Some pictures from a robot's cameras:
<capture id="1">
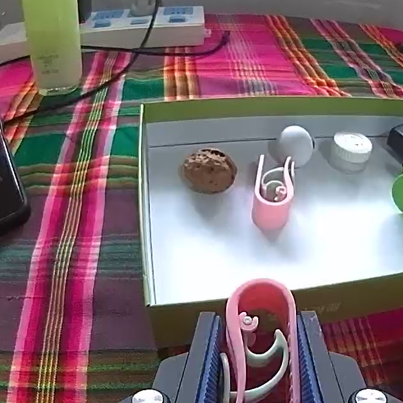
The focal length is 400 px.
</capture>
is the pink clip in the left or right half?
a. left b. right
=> b
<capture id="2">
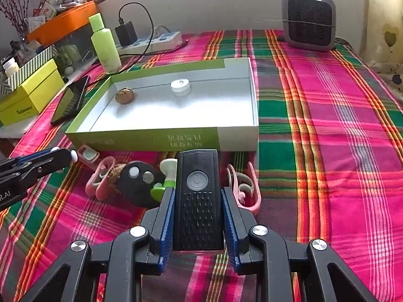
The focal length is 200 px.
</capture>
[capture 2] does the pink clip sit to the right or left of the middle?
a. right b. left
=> b
